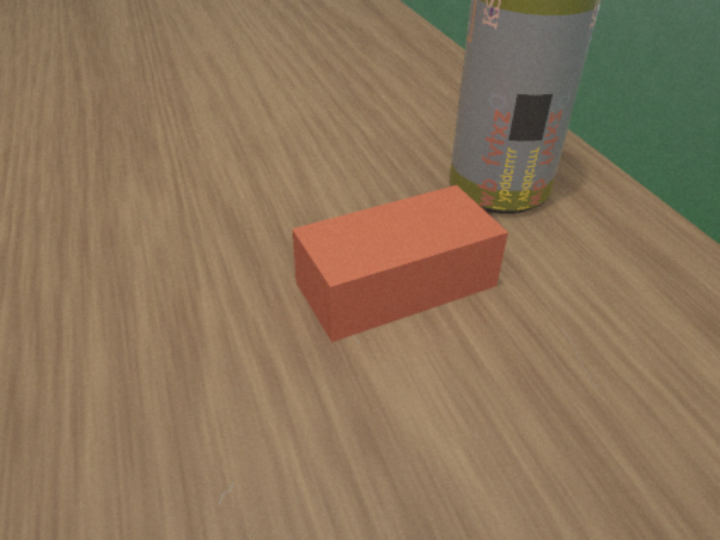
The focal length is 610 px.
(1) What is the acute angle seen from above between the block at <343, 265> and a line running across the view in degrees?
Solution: 26
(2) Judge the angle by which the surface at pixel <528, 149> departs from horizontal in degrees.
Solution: 90
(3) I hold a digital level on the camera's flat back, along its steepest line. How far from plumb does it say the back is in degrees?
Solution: 40
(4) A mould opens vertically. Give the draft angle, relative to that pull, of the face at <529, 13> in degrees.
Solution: 0
